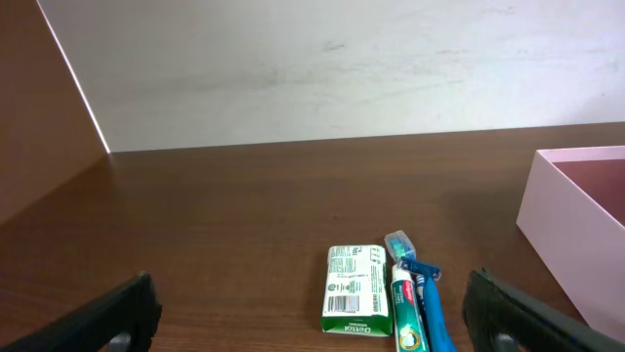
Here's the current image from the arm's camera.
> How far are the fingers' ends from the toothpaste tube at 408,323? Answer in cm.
19 centimeters.
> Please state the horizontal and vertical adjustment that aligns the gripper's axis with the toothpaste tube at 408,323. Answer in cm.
8 centimeters to the right, 14 centimeters down.
